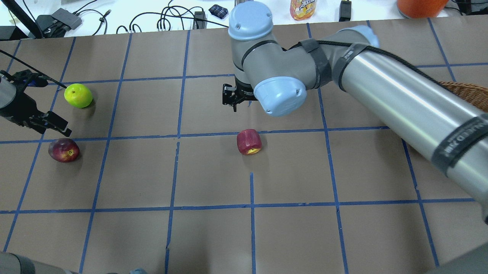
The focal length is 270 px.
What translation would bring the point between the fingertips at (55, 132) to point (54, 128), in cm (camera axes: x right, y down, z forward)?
4.0, -1.0, -6.1
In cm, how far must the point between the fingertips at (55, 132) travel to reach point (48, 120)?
11.8
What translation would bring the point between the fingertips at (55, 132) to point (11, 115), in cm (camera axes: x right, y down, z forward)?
-0.5, -3.9, -14.4
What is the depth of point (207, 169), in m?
0.84
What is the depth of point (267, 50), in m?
0.44
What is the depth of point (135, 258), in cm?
74.1
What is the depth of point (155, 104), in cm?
95.0
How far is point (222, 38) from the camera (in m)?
1.06
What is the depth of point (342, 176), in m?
0.81
